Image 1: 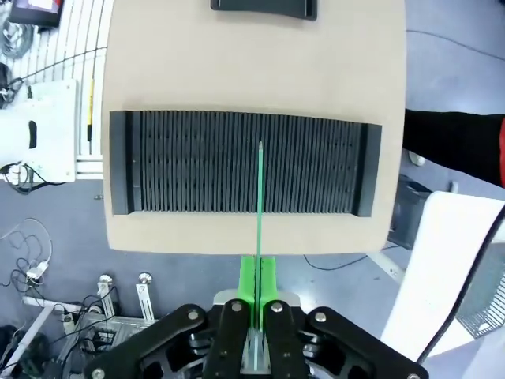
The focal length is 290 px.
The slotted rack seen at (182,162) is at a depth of 473 millimetres.
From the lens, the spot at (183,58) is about 447 millimetres away.
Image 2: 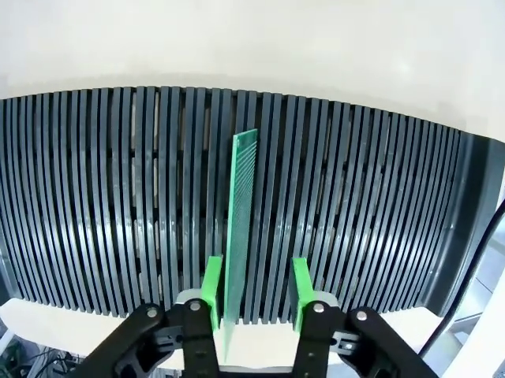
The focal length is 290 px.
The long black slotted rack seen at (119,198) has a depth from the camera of 175 millimetres.
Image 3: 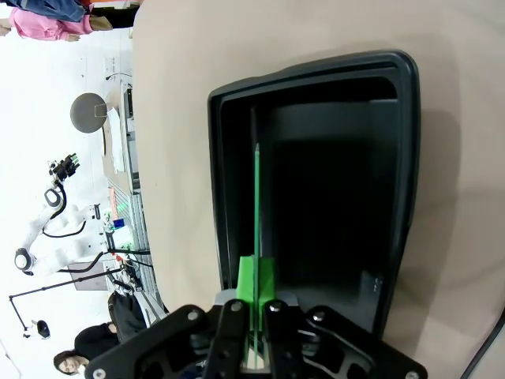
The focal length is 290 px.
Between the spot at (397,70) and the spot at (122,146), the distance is 1426 millimetres.
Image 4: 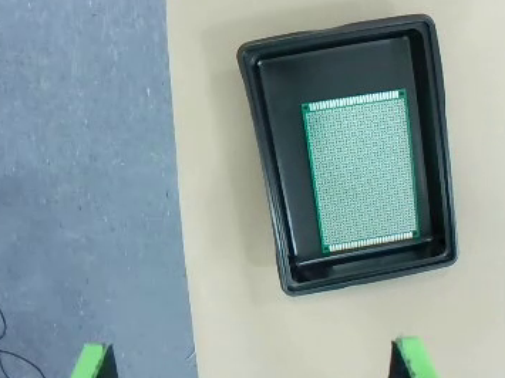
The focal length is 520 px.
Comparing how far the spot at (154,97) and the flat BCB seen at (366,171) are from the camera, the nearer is the flat BCB seen at (366,171).
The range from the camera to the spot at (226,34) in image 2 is 172 millimetres.
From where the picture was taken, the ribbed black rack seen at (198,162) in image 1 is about 476 millimetres away.
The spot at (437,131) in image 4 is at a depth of 347 millimetres.
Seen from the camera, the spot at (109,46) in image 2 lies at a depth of 163 millimetres.
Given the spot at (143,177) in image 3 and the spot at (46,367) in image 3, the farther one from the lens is the spot at (46,367) in image 3.
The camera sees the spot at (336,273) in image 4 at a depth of 388 millimetres.
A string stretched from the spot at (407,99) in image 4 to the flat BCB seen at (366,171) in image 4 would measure 63 millimetres.
